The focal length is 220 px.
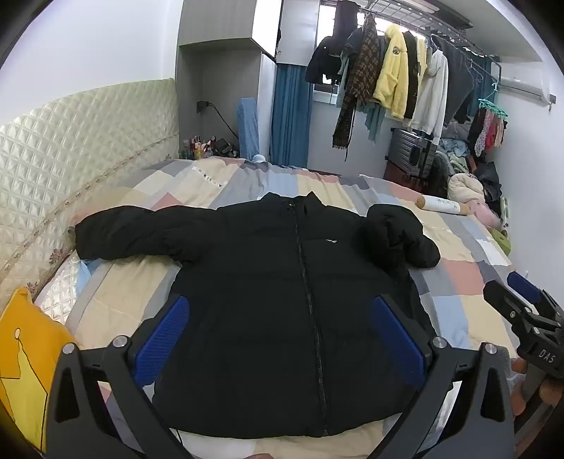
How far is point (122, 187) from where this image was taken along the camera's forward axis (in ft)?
2.06

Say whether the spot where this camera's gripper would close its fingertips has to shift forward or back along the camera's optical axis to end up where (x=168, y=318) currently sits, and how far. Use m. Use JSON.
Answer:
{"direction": "back", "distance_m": 0.045}

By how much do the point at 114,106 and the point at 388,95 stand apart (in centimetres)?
148.2

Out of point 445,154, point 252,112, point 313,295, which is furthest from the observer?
point 445,154

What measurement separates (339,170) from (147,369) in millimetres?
2573

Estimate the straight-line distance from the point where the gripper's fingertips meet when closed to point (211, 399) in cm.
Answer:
24.9

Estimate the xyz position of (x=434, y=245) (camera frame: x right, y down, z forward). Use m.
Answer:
(0.508, 0.041, 0.575)

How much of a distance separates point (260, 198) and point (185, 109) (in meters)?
0.89

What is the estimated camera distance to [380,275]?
1.614ft

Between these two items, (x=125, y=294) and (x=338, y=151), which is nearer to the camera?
(x=125, y=294)

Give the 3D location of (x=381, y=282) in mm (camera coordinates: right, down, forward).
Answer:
(246, 121, 471)

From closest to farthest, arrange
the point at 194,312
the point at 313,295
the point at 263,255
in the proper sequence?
the point at 194,312 < the point at 313,295 < the point at 263,255

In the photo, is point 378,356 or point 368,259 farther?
point 368,259

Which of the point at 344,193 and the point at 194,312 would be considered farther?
the point at 344,193

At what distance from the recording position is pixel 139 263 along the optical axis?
46.1 centimetres

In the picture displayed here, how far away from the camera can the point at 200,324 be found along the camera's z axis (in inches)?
13.49

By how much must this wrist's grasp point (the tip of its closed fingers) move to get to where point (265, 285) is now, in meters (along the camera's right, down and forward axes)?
(-0.027, 0.075, 0.306)

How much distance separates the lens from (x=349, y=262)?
0.53 meters

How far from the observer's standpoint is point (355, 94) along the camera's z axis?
1015 mm

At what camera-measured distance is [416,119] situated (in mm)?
1256

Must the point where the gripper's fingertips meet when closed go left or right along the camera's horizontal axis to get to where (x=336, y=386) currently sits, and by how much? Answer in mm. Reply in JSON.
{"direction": "right", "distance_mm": 89}

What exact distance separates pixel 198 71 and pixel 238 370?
1.62 meters

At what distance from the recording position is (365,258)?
1.779 ft

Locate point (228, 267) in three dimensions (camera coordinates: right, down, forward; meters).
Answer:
(-0.113, 0.078, 0.472)

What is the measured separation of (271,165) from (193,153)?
1.919ft

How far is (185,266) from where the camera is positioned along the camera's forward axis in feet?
1.55

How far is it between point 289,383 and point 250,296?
0.19m
